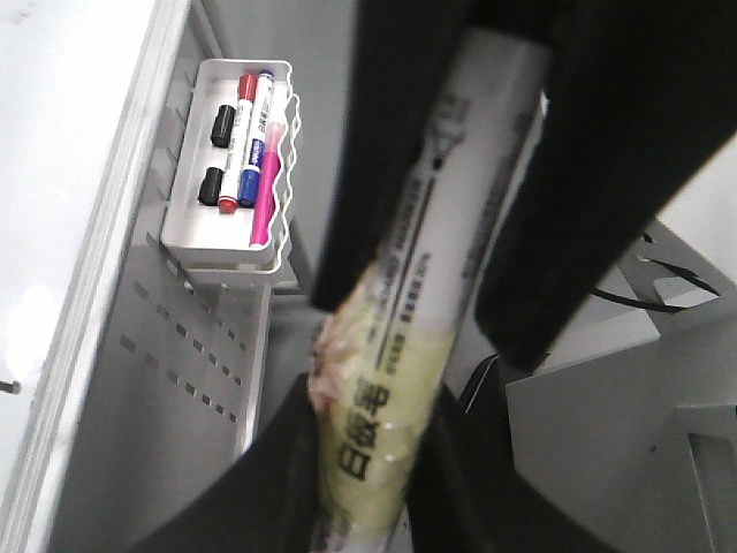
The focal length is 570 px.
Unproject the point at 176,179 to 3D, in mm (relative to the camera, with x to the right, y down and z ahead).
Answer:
(-162, -63, 481)

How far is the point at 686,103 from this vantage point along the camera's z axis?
63mm

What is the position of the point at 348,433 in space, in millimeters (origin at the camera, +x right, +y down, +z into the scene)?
(-4, 32, 100)

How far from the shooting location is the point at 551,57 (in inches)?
3.12

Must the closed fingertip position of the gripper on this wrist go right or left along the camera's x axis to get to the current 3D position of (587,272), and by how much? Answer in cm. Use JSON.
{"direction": "right", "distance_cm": 3.0}

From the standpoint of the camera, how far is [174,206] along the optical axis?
0.467 metres

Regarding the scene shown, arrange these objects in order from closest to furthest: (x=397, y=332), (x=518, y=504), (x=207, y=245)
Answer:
1. (x=518, y=504)
2. (x=397, y=332)
3. (x=207, y=245)

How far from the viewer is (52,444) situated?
23.6 cm

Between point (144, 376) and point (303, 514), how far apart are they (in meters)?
0.384

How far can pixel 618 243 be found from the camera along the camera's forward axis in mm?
73

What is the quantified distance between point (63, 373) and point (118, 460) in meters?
0.157

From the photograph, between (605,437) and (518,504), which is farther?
(605,437)

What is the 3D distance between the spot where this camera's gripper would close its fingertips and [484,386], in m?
0.903

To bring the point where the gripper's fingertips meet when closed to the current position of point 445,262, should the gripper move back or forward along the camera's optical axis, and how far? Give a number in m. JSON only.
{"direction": "back", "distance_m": 0.027}

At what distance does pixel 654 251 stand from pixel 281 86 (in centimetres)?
36.2

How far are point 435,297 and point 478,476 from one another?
0.089 ft

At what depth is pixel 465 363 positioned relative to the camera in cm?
113.9

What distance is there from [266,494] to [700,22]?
0.239 feet

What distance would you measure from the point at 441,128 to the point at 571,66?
20 millimetres

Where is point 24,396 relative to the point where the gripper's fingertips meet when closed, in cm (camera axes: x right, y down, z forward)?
(-14.4, 2.7, 12.4)

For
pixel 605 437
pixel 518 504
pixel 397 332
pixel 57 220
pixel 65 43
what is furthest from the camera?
pixel 605 437

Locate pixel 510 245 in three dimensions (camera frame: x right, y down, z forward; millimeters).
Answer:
(20, -1, 81)

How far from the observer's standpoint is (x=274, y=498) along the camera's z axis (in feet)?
0.229

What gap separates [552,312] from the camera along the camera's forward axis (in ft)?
0.265

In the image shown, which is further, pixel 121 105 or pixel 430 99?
pixel 121 105

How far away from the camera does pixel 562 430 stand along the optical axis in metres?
0.728
